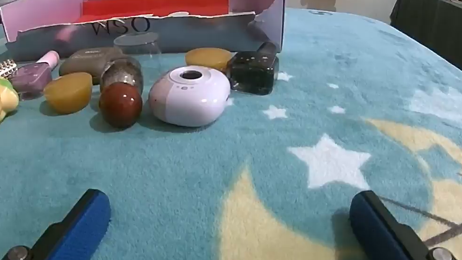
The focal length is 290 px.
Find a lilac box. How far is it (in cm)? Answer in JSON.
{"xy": [262, 17], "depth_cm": 25.4}
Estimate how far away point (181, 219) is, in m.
0.11
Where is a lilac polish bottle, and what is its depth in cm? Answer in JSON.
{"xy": [29, 80], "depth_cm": 19.0}
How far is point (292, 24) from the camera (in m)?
0.39
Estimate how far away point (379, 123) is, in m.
0.17
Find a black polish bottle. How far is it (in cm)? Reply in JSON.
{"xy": [251, 72], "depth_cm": 19.8}
